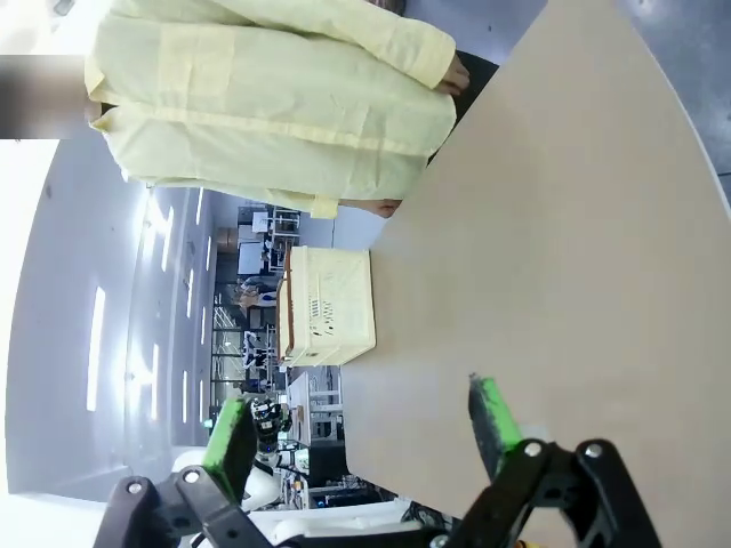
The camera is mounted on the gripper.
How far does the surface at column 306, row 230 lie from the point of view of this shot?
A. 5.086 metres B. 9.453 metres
A. 5.086 metres

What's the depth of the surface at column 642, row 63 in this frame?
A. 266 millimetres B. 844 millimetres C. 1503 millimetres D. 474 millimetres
A. 266 millimetres

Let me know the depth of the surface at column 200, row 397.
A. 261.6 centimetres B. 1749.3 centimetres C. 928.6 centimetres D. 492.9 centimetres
D. 492.9 centimetres

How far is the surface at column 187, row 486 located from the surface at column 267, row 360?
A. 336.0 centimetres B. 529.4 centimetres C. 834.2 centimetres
B. 529.4 centimetres

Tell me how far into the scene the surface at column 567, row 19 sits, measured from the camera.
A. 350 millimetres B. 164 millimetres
A. 350 millimetres

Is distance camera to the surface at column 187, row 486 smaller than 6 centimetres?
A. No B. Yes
A. No

